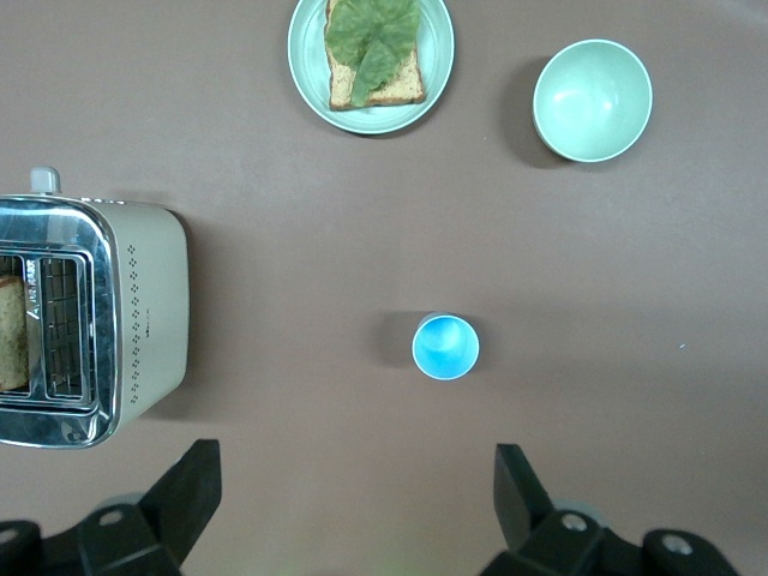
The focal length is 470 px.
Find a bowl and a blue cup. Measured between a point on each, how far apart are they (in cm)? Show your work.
Bowl: at (593, 95), depth ≈ 56.7 cm
Blue cup: at (447, 345), depth ≈ 60.5 cm
Difference across the image ≈ 35.7 cm
Depth difference = 60.5 - 56.7 = 3.8 cm
Straight-line distance = sqrt(difference across the image^2 + depth difference^2) = sqrt(35.7^2 + 3.8^2) = 35.9 cm
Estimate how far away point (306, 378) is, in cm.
63.5
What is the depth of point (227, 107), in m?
0.588
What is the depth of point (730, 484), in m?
0.647
